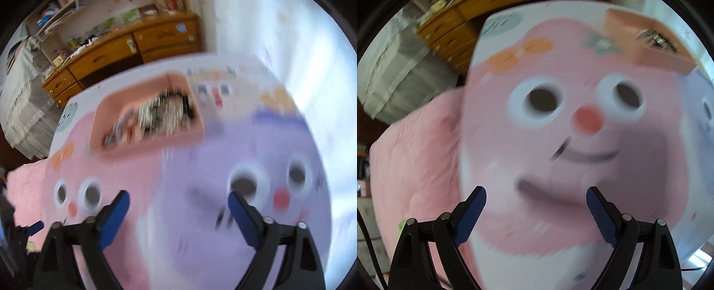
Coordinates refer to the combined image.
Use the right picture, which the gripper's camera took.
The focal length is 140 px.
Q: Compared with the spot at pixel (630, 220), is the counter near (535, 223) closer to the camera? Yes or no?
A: no
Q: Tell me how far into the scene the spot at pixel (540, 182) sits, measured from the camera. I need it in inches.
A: 6 inches from the camera.
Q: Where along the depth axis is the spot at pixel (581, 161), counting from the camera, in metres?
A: It's about 0.14 metres away.
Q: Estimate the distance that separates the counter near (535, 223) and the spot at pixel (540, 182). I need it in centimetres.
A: Estimated: 5 centimetres.
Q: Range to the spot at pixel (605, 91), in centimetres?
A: Maybe 14 centimetres.
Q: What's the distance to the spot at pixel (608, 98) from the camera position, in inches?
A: About 6 inches from the camera.
